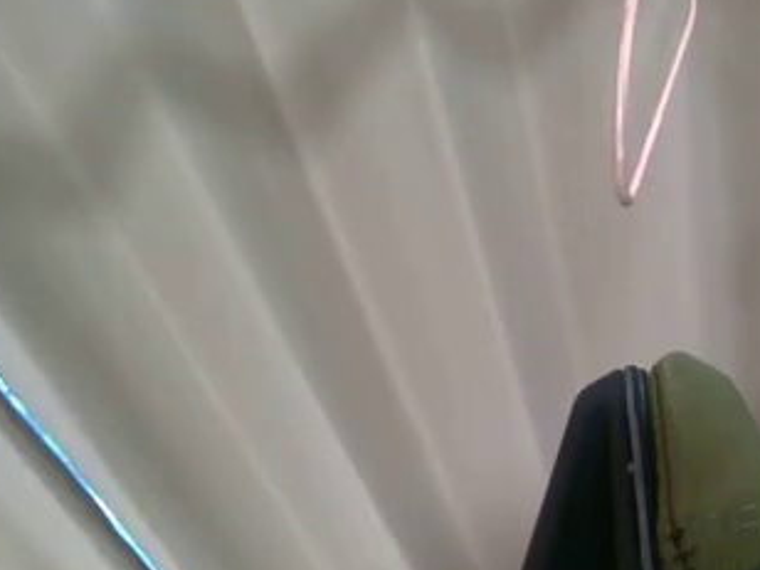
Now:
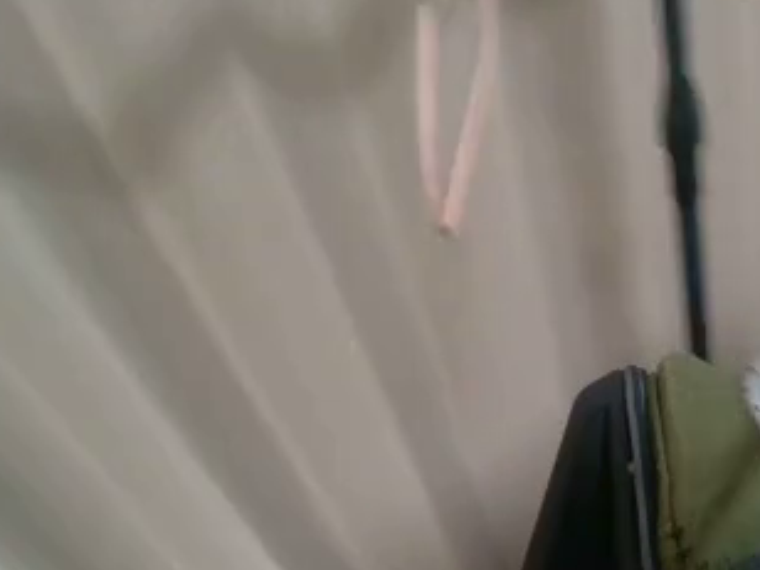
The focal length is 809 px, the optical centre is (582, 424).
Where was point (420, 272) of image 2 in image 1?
[570, 255]
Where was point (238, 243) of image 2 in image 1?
[395, 207]
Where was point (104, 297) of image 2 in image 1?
[263, 250]
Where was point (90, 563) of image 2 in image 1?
[218, 515]
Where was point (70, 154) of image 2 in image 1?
[246, 103]
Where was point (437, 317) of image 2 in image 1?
[582, 303]
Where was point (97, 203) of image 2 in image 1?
[266, 155]
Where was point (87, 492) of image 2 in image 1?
[224, 444]
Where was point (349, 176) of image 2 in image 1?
[512, 148]
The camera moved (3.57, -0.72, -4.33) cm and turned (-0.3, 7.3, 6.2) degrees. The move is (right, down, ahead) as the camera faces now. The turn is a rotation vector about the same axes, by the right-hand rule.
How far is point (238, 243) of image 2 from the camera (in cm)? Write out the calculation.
In image 1: (395, 207)
Lens distortion: small
Corrected for the turn = (395, 207) rotated by (0.3, -7.3, -6.2) degrees = (258, 222)
Disparity in y = 222 - 243 = -21 px
Pixels from centre = 222 - 424 = -202 px
Depth = (focal length · move down - pixels from centre · move ahead) / disparity = (809 · (-0.72) - (-202) · (-4.33)) / (-21) = (-582.48 - 874.66) / (-21) = -1457.14 / (-21) = 69.4 cm
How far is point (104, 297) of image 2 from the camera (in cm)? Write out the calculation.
In image 1: (263, 250)
Lens distortion: small
Corrected for the turn = (263, 250) rotated by (0.3, -7.3, -6.2) degrees = (118, 278)
Disparity in y = 278 - 297 = -19 px
Pixels from centre = 278 - 424 = -146 px
Depth = (focal length · move down - pixels from centre · move ahead) / disparity = (809 · (-0.72) - (-146) · (-4.33)) / (-19) = (-582.48 - 632.18) / (-19) = -1214.66 / (-19) = 63.9 cm
